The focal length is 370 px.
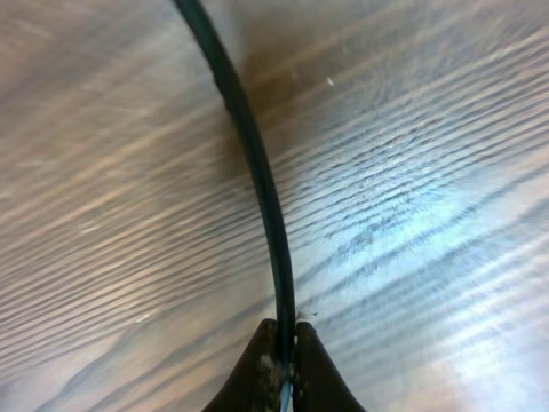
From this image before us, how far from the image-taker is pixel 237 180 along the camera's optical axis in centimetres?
11.7

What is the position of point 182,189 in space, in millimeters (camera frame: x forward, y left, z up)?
(120, 29, 5)

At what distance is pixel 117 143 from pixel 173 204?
0.082ft

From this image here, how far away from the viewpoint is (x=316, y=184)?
0.116 metres

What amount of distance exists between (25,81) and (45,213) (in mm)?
43

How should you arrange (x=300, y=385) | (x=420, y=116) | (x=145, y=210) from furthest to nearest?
(x=145, y=210) > (x=420, y=116) > (x=300, y=385)

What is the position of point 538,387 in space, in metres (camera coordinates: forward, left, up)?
(0.149, -0.110, -0.076)

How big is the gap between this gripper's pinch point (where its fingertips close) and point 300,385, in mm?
33

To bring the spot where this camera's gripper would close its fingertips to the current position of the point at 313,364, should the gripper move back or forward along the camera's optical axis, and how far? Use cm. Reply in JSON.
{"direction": "back", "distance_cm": 2.7}

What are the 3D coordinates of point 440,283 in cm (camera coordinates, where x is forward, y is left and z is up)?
(12.9, -5.9, -2.7)

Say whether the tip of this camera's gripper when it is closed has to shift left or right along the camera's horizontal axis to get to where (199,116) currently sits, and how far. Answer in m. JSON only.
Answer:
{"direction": "left", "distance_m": 0.025}

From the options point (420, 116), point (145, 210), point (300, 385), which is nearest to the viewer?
point (300, 385)

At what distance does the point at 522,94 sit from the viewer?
0.098 m

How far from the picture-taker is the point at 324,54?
9.8 cm

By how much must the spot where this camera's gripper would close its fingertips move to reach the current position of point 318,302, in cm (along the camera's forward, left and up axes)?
(4.2, -1.3, -0.2)

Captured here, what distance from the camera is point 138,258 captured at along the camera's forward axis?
13.3 cm

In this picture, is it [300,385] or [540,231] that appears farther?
[540,231]

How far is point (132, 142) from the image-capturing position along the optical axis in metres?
0.114

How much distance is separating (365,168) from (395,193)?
0.043 feet

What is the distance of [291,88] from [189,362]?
0.118 m

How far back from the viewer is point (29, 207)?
0.127 metres

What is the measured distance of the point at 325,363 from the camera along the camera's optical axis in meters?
0.069

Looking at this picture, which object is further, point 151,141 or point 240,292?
point 240,292

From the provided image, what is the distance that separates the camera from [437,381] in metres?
0.151

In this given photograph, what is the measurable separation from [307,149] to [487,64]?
54mm

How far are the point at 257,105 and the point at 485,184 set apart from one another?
7.3 cm
